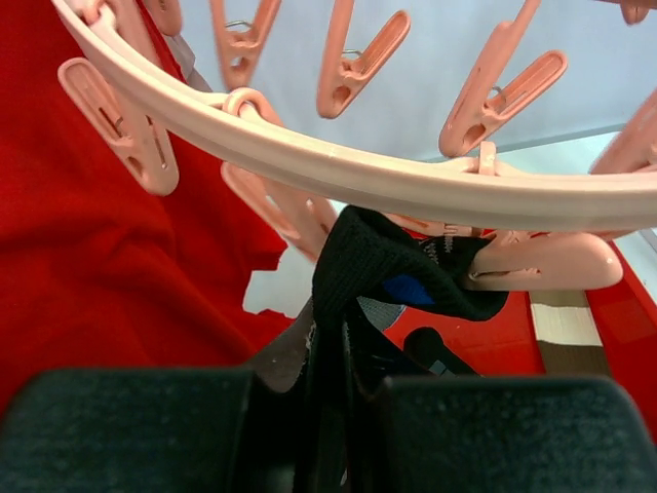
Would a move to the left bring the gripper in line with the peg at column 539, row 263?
No
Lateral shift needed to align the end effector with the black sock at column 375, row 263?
Right by 0.5 in
